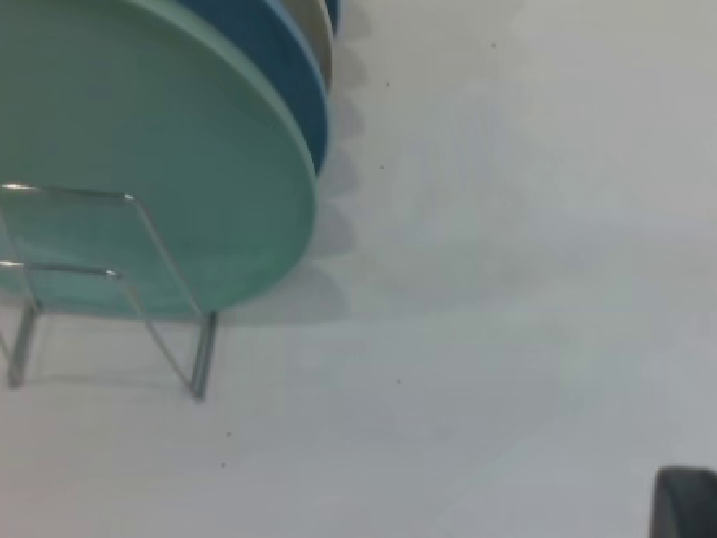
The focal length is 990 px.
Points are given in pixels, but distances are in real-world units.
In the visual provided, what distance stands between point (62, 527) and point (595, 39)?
1.288ft

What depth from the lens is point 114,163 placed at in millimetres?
413

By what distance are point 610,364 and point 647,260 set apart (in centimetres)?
6.5

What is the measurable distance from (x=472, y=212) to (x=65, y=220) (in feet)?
0.660

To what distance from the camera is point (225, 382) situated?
1.535 feet

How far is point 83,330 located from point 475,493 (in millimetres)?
202

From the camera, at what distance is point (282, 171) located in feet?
1.295

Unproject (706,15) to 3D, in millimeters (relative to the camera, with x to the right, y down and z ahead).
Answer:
(209, -152, 591)

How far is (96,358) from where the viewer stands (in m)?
0.476

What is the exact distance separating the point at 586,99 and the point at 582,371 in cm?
17.2

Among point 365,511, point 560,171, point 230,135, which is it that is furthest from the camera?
point 560,171

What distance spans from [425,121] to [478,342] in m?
0.142

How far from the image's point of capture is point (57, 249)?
468mm

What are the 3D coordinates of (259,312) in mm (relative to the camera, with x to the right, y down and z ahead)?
(-49, 22, 488)

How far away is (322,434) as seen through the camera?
452mm

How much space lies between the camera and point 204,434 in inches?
17.87

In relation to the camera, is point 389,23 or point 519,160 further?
point 389,23

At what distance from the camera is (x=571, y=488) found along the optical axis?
0.435m

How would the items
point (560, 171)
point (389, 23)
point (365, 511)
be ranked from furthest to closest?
point (389, 23) → point (560, 171) → point (365, 511)

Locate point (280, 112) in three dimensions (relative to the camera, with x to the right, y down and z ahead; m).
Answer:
(-0.028, -0.057, 0.367)

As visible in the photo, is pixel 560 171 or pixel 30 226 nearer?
pixel 30 226

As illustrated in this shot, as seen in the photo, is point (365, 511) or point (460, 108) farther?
point (460, 108)

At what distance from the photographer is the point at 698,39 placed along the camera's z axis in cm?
58.1
